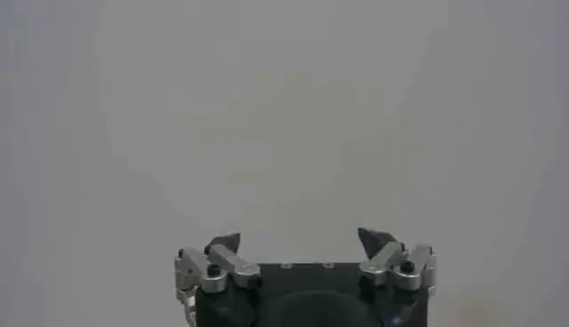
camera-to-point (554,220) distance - 18.8 inches.
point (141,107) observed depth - 19.8 inches.
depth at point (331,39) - 19.4 inches.
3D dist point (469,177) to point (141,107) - 23.2 inches.
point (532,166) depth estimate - 19.6 inches.
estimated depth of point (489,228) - 19.4 inches.
